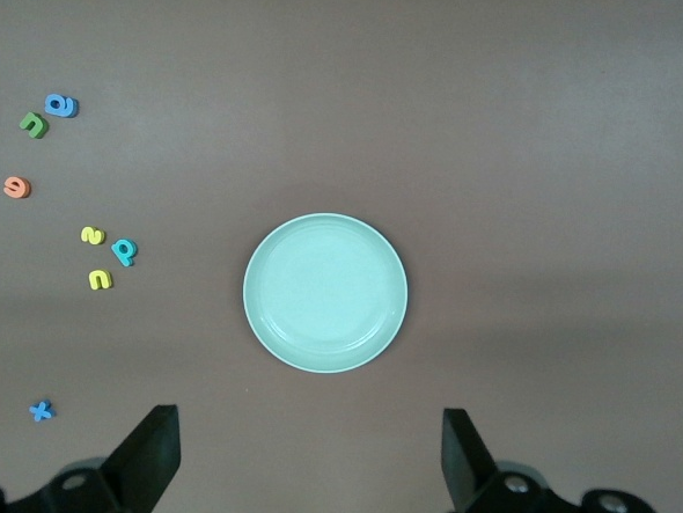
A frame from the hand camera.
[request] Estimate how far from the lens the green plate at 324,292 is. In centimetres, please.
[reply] 56.1 centimetres
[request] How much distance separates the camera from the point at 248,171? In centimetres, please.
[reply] 54.4 centimetres
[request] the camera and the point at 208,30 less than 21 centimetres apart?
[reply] No
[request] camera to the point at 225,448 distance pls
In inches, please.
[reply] 23.9 inches
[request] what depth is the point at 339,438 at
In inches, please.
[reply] 23.5 inches
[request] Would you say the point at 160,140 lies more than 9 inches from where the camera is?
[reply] Yes
